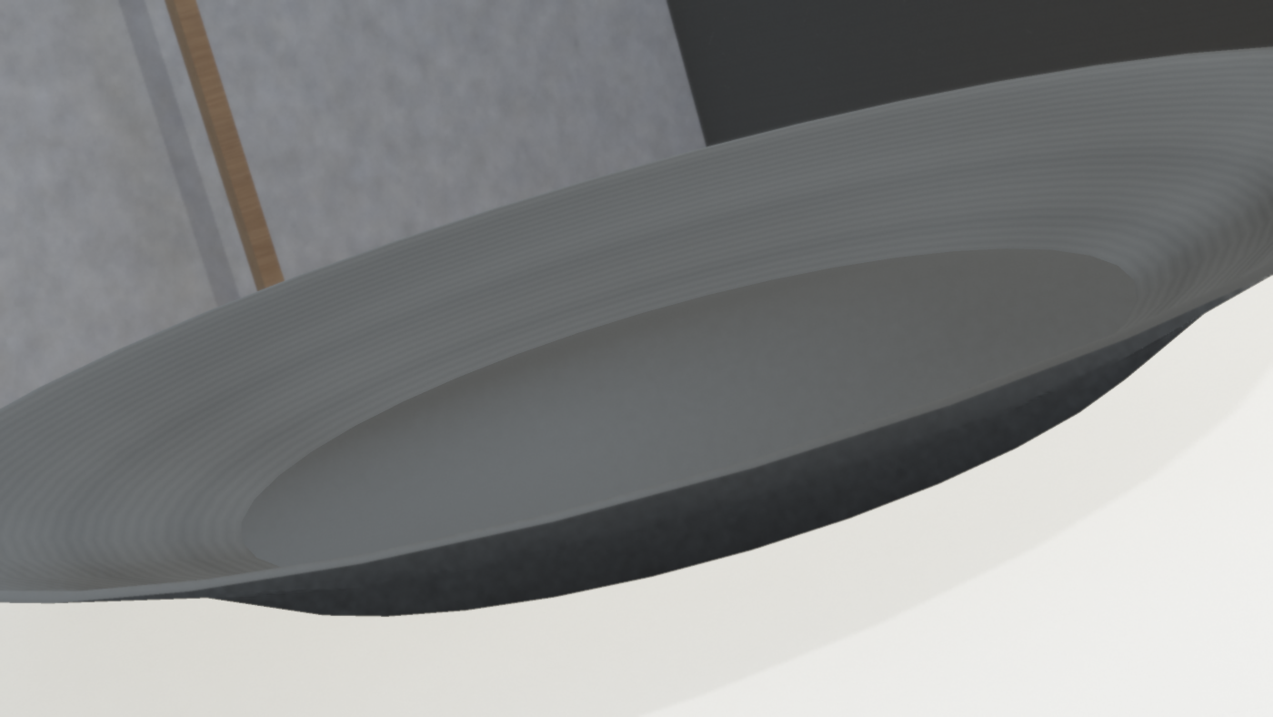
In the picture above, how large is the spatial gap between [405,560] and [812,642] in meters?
0.041

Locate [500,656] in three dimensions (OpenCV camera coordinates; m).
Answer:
(-0.015, 0.032, 0.256)

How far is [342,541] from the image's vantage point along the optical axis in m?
0.305

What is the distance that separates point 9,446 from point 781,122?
13.923 ft

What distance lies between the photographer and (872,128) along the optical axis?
417mm

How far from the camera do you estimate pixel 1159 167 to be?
356 mm

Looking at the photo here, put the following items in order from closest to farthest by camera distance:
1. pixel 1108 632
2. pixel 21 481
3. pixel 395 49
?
pixel 1108 632, pixel 21 481, pixel 395 49

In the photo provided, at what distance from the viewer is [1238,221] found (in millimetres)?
315

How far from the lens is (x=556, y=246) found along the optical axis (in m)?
0.417

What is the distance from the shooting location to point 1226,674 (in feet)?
0.653

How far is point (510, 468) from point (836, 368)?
0.046 m

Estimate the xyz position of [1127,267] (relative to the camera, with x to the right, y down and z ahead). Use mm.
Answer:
(68, -13, 329)

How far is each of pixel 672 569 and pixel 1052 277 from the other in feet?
0.316

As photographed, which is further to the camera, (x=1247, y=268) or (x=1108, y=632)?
(x=1247, y=268)

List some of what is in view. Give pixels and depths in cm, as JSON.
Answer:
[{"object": "plate", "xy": [655, 355], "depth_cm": 36.0}]

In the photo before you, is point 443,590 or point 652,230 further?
point 652,230

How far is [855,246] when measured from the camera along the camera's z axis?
389 millimetres

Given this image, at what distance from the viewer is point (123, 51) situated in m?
3.643
